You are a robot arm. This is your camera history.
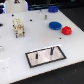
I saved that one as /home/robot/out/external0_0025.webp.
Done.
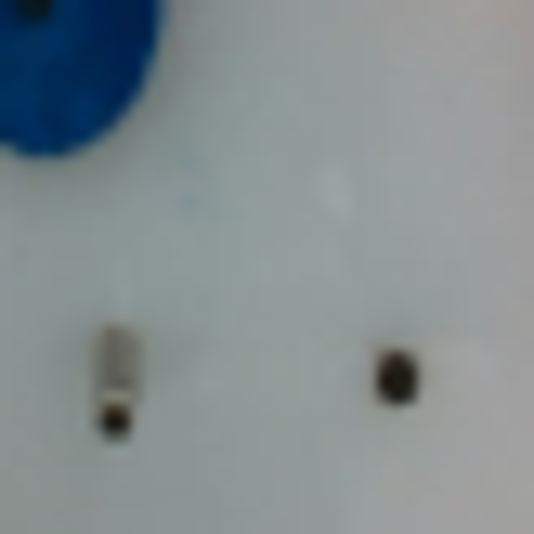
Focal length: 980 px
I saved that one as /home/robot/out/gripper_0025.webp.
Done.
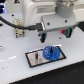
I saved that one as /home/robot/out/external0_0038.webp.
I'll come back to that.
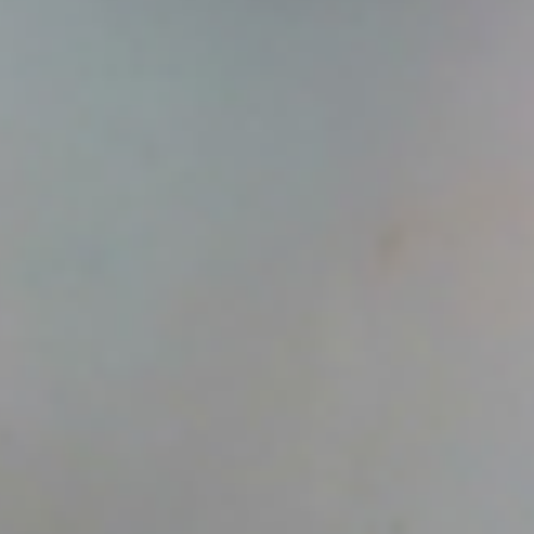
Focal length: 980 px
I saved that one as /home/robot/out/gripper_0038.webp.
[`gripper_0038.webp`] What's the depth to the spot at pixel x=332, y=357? 394mm
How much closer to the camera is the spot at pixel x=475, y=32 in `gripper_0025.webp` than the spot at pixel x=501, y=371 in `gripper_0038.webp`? 60mm
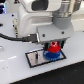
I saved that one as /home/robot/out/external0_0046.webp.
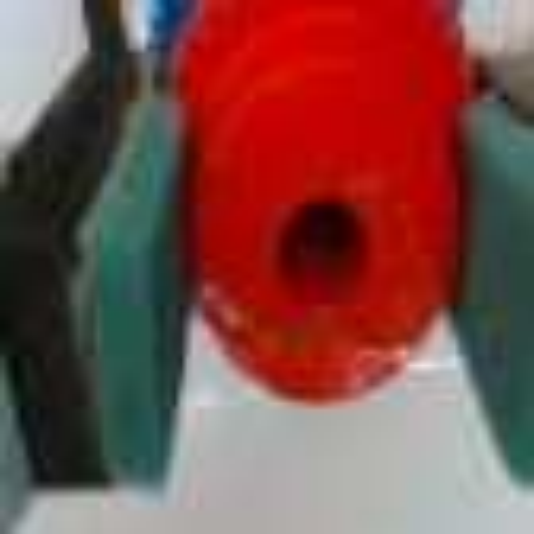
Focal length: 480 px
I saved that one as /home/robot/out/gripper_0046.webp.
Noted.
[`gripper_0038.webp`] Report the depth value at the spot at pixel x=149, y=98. 353mm
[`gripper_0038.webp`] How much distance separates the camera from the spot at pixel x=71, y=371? 392mm
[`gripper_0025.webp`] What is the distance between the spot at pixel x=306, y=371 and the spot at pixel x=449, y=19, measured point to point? 146mm
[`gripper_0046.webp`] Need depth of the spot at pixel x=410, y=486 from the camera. 437mm
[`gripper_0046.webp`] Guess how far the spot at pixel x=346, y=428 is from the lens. 418mm
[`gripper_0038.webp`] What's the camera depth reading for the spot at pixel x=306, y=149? 362mm
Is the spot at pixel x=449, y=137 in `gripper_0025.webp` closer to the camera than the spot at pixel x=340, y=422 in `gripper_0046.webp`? Yes
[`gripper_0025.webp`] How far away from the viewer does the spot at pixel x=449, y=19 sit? 340mm
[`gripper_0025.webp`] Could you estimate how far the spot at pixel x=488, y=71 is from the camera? 347mm
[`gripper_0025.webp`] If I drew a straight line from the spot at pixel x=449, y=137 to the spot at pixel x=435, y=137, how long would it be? 5mm
